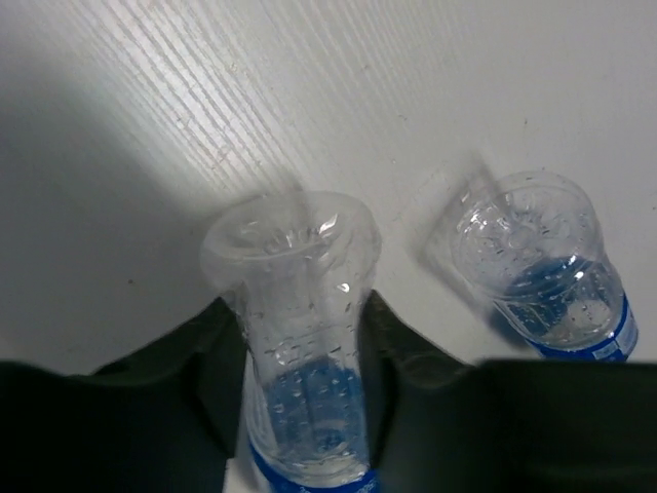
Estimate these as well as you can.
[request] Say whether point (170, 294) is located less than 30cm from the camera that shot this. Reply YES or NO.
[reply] YES
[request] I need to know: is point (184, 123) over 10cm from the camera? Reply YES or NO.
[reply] YES
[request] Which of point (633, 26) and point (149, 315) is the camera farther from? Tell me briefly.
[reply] That would be point (633, 26).
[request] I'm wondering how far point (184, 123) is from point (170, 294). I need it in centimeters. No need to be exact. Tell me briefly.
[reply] Looks like 7cm.
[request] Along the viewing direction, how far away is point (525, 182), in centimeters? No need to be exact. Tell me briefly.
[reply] Estimated at 24cm.
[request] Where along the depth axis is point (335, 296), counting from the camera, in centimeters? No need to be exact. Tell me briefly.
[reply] 17cm, roughly.
